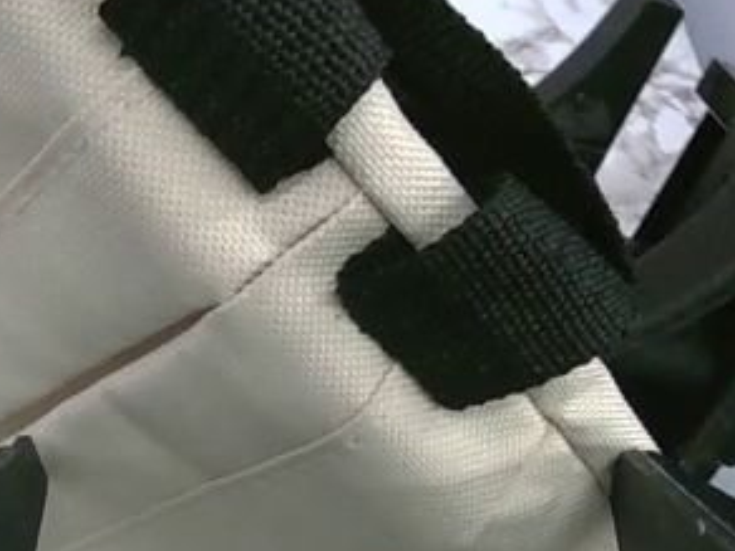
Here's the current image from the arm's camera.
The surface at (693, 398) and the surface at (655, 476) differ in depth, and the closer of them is the surface at (655, 476).
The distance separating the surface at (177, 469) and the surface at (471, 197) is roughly 6.0 cm.
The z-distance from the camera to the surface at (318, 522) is 14.4 cm.
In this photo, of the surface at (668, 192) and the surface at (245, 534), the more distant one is the surface at (668, 192).
